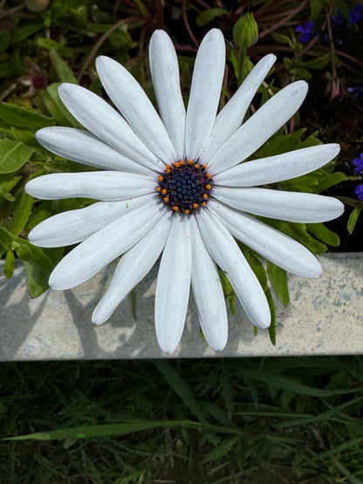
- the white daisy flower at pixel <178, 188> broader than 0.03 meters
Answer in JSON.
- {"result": true}
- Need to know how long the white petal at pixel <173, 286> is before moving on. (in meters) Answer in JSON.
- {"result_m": 0.031}
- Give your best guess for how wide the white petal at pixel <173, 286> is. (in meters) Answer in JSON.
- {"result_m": 0.007}
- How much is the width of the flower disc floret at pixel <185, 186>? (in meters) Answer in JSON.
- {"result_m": 0.012}
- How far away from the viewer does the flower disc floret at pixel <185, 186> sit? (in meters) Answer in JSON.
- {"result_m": 0.237}
